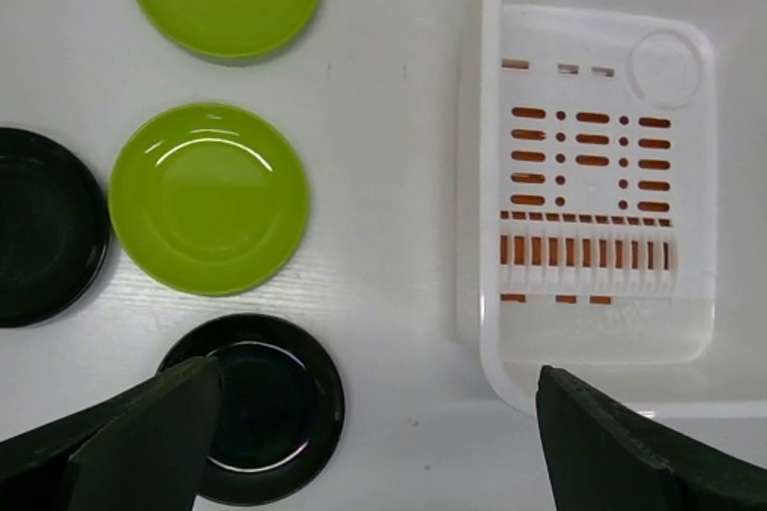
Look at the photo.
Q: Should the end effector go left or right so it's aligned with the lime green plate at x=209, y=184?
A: The lime green plate at x=209, y=184 is positioned to the gripper's left.
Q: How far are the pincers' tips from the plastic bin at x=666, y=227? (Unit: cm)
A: The plastic bin at x=666, y=227 sits 44.2 cm from the gripper's fingertips.
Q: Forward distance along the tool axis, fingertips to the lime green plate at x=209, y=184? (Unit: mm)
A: The fingertips would draw even with the lime green plate at x=209, y=184 after a forward move of 293 mm.
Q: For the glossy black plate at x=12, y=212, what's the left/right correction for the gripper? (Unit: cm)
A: The side-to-side move that centers the gripper on the glossy black plate at x=12, y=212 is 29.0 cm to the left.
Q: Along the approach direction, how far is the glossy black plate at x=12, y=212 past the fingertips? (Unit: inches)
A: To be level with the glossy black plate at x=12, y=212, the gripper must still advance 10.0 in.
